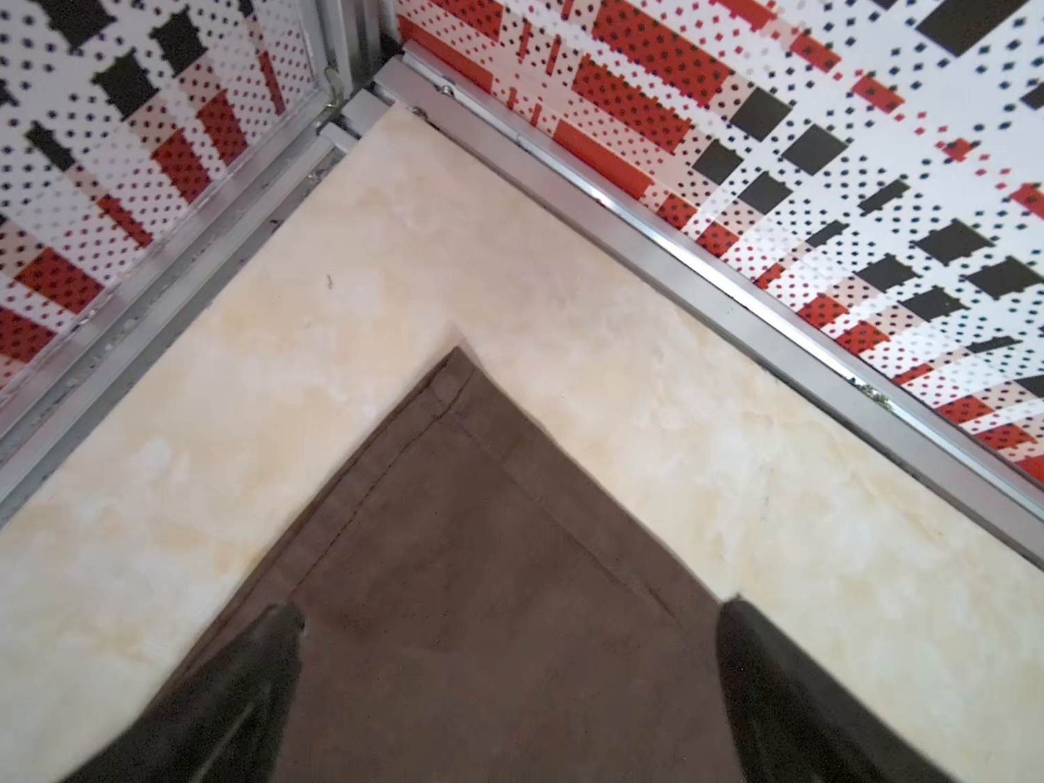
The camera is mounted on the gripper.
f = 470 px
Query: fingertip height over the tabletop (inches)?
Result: I'd estimate 4.7 inches.
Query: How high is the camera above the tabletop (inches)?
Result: The camera is at 8.7 inches.
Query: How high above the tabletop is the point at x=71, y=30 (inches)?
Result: Its height is 2.3 inches.
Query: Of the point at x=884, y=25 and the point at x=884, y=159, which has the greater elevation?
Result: The point at x=884, y=25 is higher.
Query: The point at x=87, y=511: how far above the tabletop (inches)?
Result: Its height is 0.0 inches.
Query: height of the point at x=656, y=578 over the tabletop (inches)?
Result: Its height is 0.0 inches.
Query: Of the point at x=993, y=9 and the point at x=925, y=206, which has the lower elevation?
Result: The point at x=925, y=206 is lower.
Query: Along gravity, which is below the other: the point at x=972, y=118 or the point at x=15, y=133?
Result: It's the point at x=15, y=133.
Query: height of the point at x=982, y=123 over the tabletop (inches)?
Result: It's 4.3 inches up.
